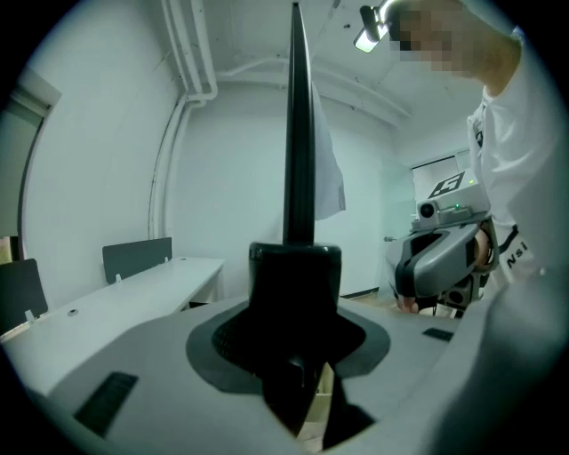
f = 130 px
Q: I need the depth offset of the point at (x=377, y=183) relative to the point at (x=234, y=162), please.
1. 0.81 m 2. 0.37 m
A: 2.
Q: Tell me how far into the scene the point at (x=335, y=223) sits, measured from the camera.
1. 3.15 m 2. 1.69 m 3. 5.86 m 4. 10.92 m
A: 2.
Q: What depth would a depth sensor at the camera report for the point at (x=239, y=255)?
1. 1.47 m 2. 0.79 m
A: 1.
Q: Please compute the straight-line distance between the point at (x=355, y=283) and the point at (x=377, y=183).
1. 0.69 m 2. 1.04 m 3. 1.58 m 4. 2.40 m
A: 3.
Q: What distance separates the point at (x=399, y=166) from the camera?
1. 0.86 m 2. 1.71 m 3. 3.41 m
A: 2.
Q: From the camera's point of view, which is nearer: the point at (x=355, y=283) or the point at (x=267, y=156)?
1. the point at (x=267, y=156) 2. the point at (x=355, y=283)
A: 1.
